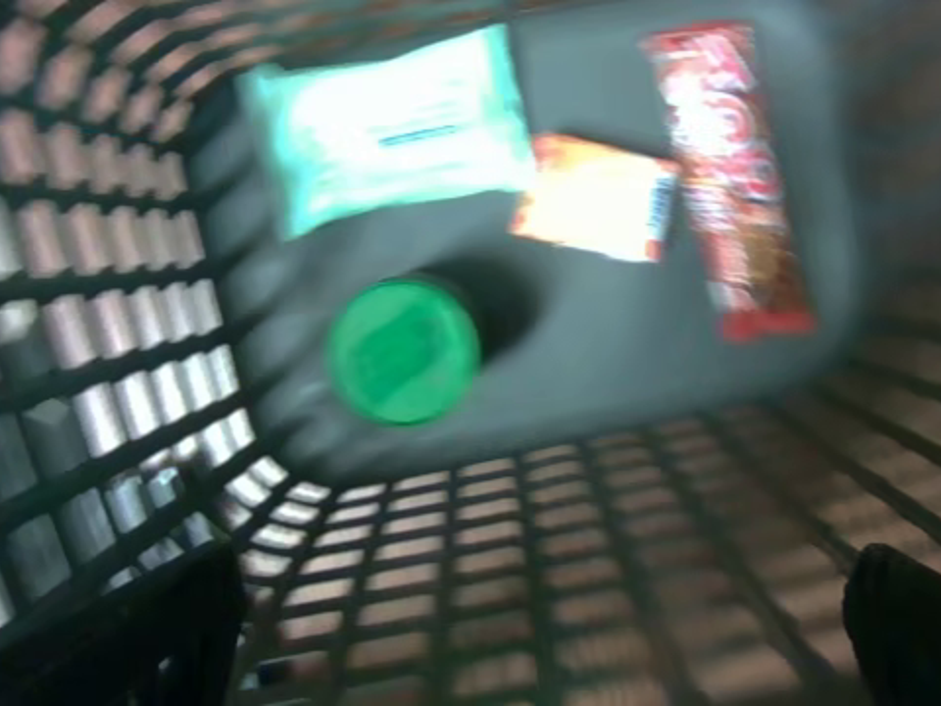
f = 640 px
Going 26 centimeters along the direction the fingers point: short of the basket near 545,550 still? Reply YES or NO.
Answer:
NO
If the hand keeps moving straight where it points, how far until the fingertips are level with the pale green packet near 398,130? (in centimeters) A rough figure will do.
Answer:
28 centimeters
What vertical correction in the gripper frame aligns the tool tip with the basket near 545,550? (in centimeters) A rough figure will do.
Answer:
Down 12 centimeters
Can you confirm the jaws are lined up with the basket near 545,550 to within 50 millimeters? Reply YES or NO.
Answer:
NO
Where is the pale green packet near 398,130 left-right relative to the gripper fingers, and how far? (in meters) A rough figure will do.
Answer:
Left 0.07 meters
